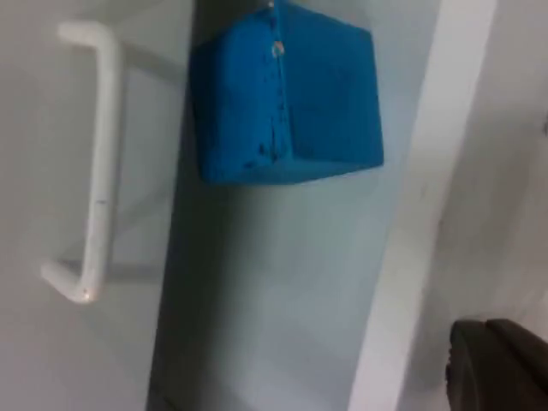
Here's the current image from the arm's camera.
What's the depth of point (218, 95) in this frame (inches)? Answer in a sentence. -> It's about 8.2 inches away.
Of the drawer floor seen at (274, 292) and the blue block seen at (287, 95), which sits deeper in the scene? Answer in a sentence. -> The drawer floor is the farther one.
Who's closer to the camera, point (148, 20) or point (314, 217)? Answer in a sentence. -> The closer one is point (148, 20).
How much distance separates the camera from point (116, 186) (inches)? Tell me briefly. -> 5.9 inches.
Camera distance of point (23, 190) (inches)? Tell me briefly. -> Approximately 5.7 inches.
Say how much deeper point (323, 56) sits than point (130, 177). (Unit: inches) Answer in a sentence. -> Point (323, 56) is farther by 1.3 inches.
